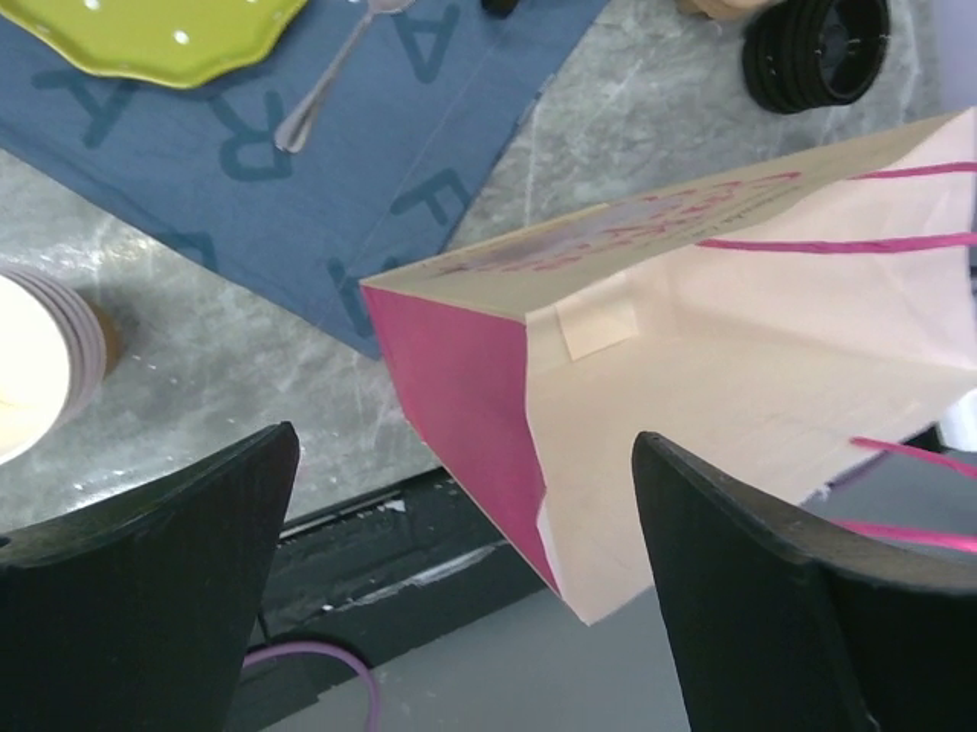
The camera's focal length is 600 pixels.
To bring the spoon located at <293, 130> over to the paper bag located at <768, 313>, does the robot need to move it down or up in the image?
down
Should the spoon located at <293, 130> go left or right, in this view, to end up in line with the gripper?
right
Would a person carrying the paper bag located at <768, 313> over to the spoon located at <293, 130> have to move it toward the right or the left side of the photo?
left
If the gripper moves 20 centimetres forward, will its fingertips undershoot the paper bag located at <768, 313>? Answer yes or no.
no
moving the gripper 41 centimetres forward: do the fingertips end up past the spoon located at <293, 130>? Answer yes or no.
yes
